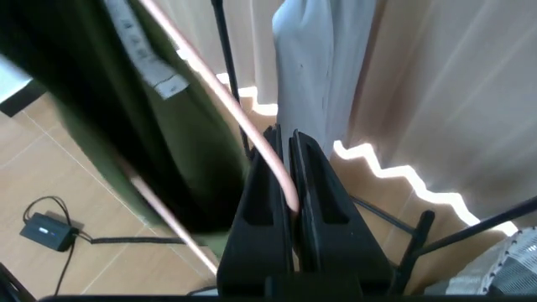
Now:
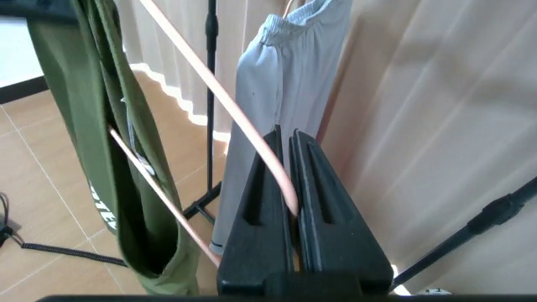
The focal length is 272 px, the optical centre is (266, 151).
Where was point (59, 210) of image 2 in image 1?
[111, 203]
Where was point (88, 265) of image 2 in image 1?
[153, 248]
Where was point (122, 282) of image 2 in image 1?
[188, 258]
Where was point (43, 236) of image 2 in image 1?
[105, 230]
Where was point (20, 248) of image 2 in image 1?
[90, 244]
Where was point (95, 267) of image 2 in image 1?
[160, 248]
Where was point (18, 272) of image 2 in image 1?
[97, 264]
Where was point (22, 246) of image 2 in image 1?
[91, 242]
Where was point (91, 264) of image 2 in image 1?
[156, 247]
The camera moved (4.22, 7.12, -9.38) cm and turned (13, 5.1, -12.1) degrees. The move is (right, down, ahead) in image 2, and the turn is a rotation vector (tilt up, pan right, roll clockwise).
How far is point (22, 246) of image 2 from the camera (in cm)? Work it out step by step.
Match in image 1: (91, 242)
Lens distortion: too large to triangulate
Depth by eye ≈ 108.0 cm
